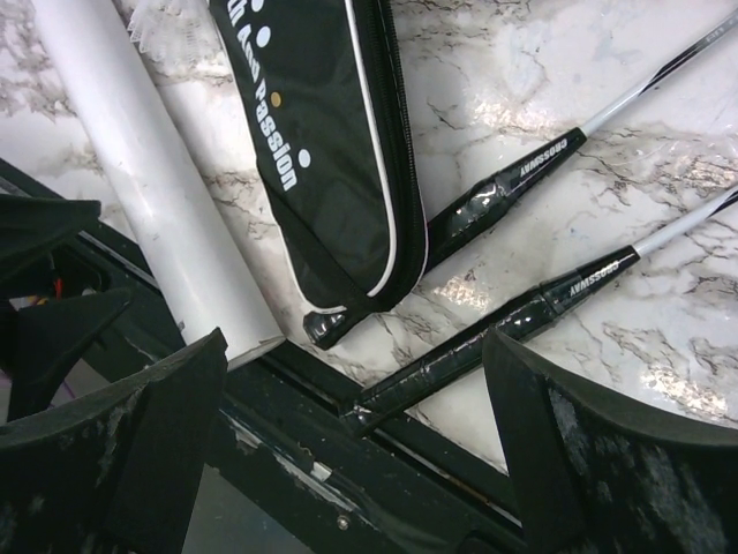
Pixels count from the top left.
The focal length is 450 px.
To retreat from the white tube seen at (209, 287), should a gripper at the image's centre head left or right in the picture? Right
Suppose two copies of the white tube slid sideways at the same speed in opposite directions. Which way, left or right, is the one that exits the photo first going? Left
